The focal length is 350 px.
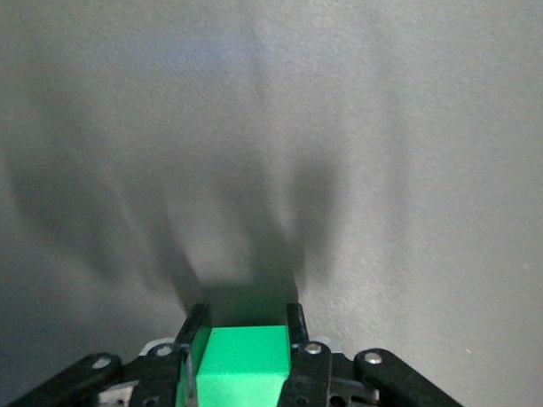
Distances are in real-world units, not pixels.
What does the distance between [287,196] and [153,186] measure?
56mm

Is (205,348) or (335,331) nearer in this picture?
(205,348)

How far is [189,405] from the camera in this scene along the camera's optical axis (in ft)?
0.417

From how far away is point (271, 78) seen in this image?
0.132 m

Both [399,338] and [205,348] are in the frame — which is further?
[399,338]

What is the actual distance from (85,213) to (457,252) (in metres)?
0.162

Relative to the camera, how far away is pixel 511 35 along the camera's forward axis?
0.128 m

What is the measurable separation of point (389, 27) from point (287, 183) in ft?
0.229

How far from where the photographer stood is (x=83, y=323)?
159 millimetres

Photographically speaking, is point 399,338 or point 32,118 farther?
point 399,338

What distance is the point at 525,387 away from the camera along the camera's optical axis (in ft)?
0.557

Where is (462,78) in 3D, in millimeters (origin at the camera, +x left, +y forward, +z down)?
(-74, 132, -48)

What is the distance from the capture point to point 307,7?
0.126m

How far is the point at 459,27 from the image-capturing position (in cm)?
12.7

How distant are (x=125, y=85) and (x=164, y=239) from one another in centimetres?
6.4

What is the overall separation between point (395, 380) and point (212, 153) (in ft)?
0.334

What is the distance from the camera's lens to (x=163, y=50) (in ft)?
0.424

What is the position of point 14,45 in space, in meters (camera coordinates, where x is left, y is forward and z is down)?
(0.096, 0.128, -0.059)

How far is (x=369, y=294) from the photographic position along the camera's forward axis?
6.15 inches

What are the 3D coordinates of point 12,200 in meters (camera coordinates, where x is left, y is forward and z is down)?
(0.109, 0.144, -0.001)

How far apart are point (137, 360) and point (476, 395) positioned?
0.165 meters
